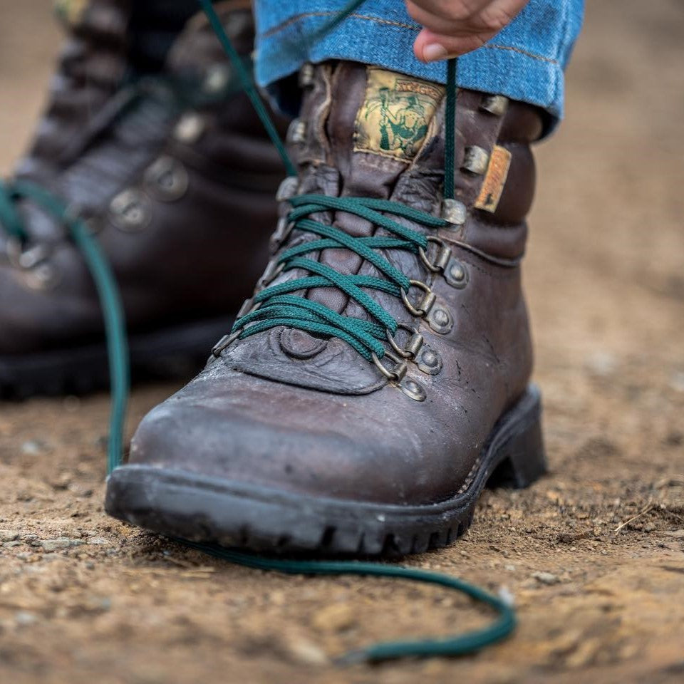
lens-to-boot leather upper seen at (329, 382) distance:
61.3cm.
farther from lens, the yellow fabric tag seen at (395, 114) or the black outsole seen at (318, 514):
The yellow fabric tag.
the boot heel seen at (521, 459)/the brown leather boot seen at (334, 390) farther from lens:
The boot heel.
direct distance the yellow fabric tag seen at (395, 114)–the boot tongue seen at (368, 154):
2.2cm.
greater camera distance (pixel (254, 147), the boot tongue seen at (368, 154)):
Pixel (254, 147).
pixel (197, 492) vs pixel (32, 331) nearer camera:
Pixel (197, 492).
